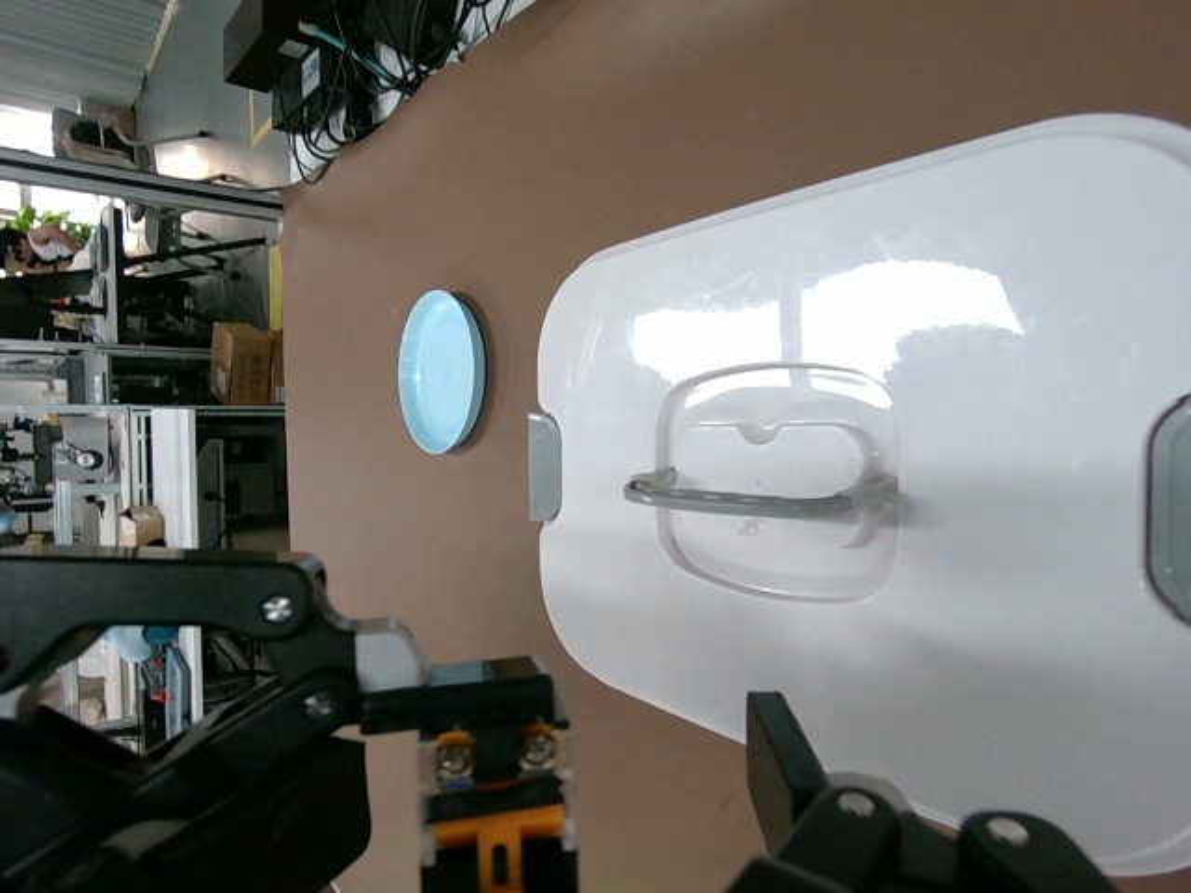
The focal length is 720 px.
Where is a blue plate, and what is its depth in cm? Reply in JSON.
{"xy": [440, 361], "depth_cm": 81.1}
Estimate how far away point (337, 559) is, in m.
1.12
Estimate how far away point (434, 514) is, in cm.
86.9
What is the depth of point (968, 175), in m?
0.24
